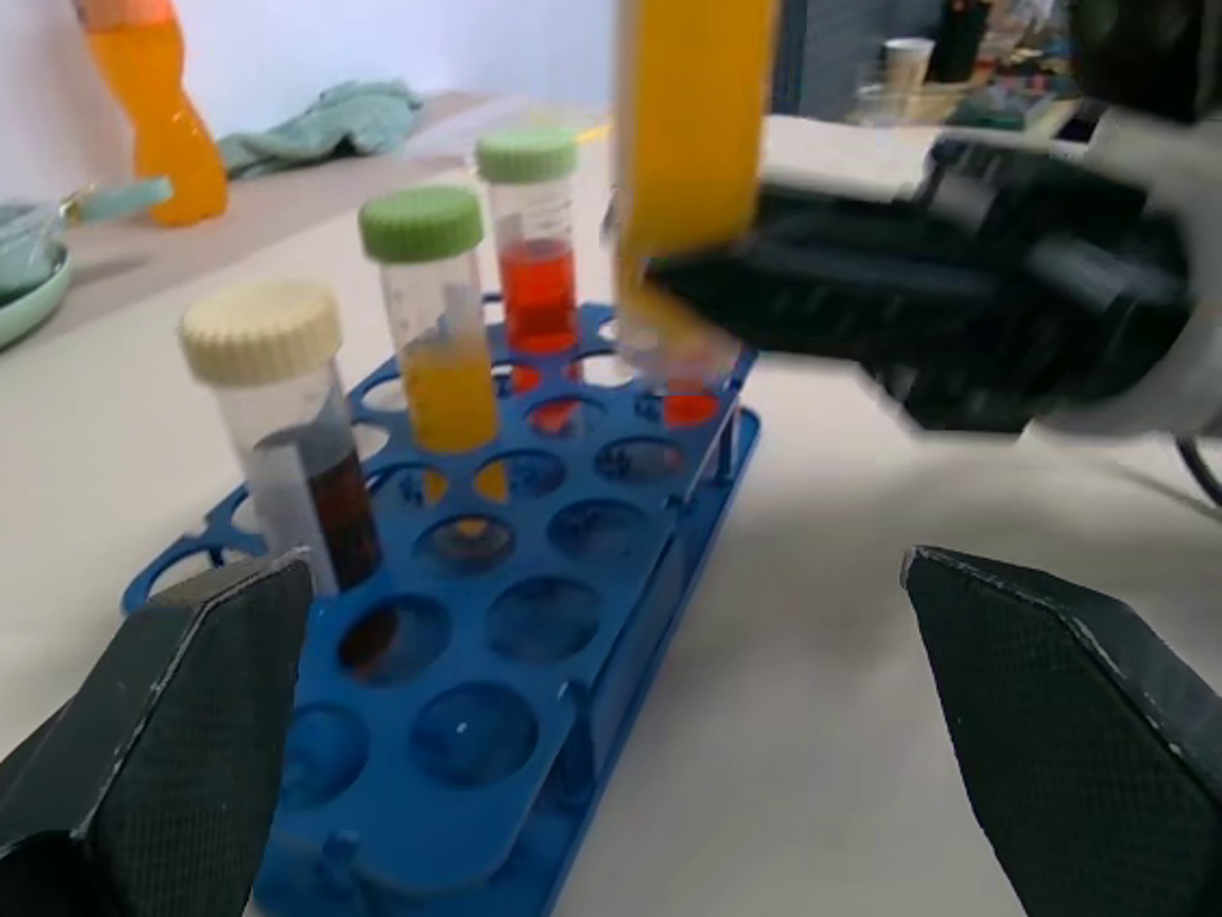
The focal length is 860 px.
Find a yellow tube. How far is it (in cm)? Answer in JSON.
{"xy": [695, 44], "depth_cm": 14.9}
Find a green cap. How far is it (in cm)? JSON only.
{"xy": [427, 223], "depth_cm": 22.5}
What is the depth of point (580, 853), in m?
0.190
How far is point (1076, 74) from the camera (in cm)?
17.1
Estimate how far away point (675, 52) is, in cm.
15.0
